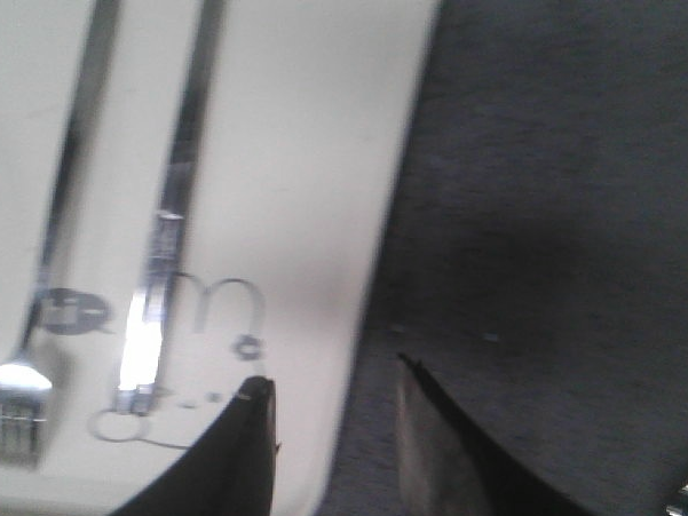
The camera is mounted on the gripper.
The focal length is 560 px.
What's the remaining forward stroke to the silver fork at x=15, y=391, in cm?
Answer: 8.2 cm.
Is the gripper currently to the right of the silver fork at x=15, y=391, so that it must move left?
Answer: Yes.
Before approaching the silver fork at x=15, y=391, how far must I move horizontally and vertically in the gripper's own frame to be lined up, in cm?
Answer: Left 12.0 cm and down 4.9 cm.
